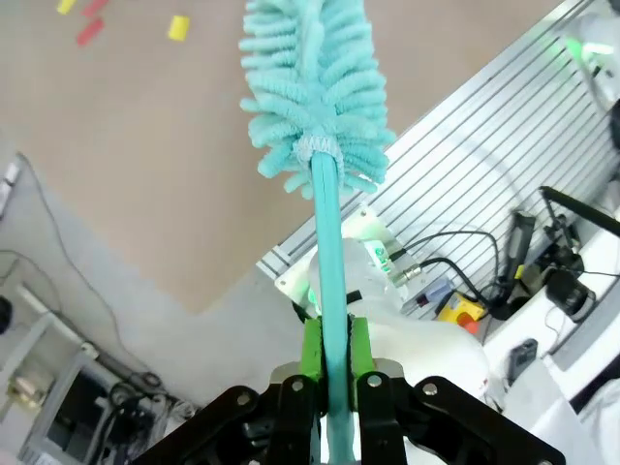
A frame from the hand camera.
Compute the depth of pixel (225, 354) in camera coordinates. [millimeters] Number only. 1716
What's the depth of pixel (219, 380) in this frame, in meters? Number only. 1.797
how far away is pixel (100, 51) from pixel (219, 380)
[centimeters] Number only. 176.4
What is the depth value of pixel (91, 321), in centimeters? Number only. 155.7
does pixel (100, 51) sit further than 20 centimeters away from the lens yep
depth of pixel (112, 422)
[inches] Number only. 55.9
